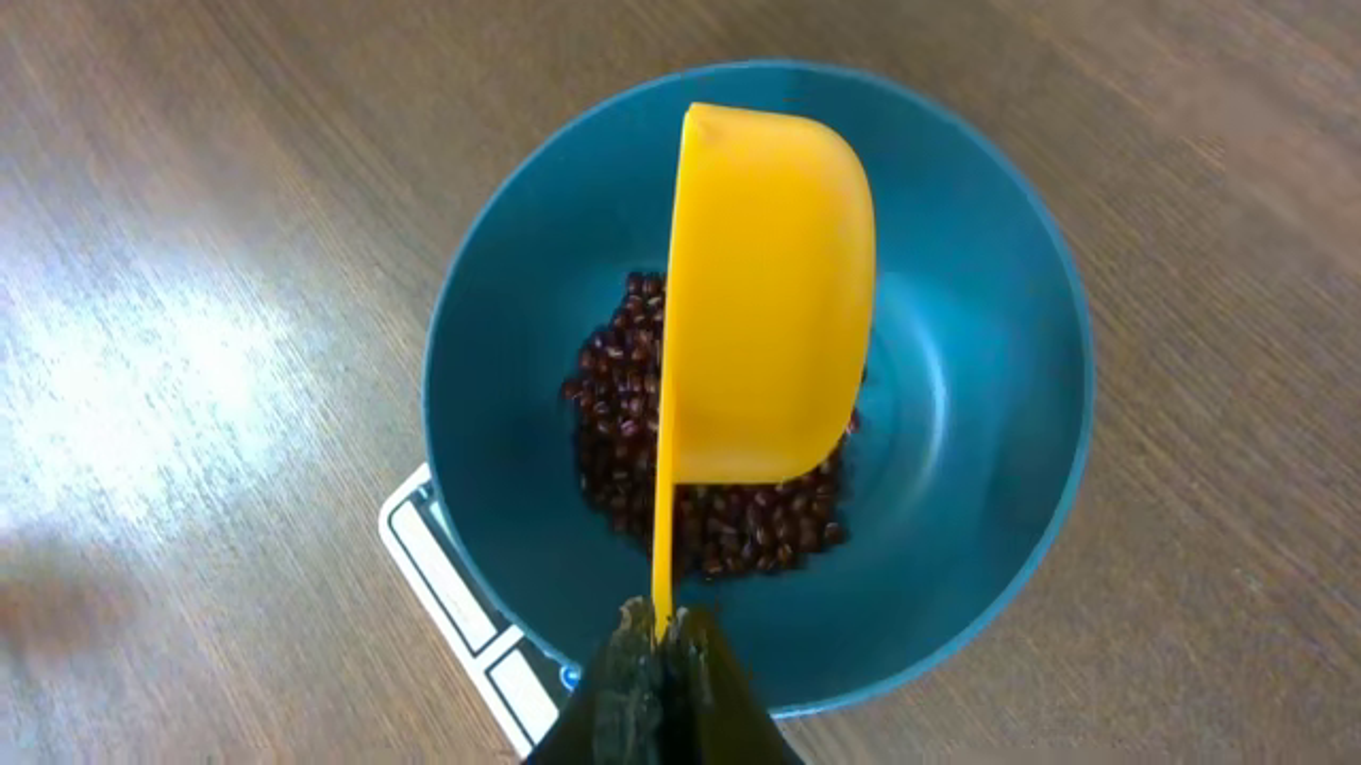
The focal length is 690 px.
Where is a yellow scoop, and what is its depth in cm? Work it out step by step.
Pixel: (773, 219)
Edge pixels: (662, 369), (857, 384)
Apparent size = √((857 - 662)² + (384 - 369)²) = 196 px
Real size ≈ 3.2 cm
Depth = focal length · real size / apparent size = 690 · 3.2 / 196 = 11.3 cm
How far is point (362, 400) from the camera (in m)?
0.313
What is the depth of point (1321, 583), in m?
0.227
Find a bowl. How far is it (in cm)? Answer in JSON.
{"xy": [966, 449], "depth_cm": 20.0}
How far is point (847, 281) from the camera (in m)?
0.108
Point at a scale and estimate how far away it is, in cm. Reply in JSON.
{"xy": [522, 681], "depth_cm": 25.5}
